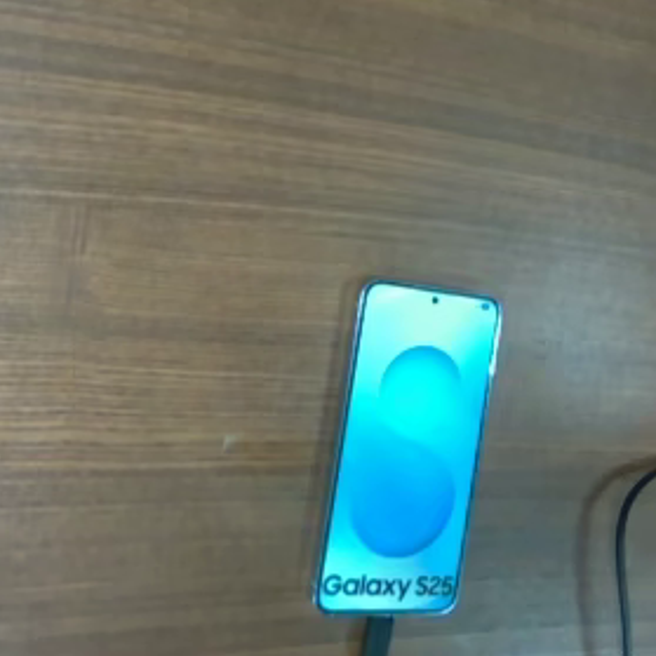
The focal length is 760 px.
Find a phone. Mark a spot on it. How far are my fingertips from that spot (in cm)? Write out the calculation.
Where the fingertips would meet: at (332, 509), depth ≈ 9.5 cm
Phone: at (424, 330), depth ≈ 34.2 cm
Ahead = object depth - fingertip depth = 34.2 - 9.5 = 24.7 cm
Right of the fingertips ≈ 3.9 cm
Down from the fingertips ≈ 0.7 cm
Total distance = sqrt(ahead^2 + right^2 + down^2) = sqrt(24.7^2 + 3.9^2 + 0.7^2) = 25.0 cm
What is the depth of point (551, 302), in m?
0.377
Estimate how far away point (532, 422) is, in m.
0.374
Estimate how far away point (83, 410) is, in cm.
29.8
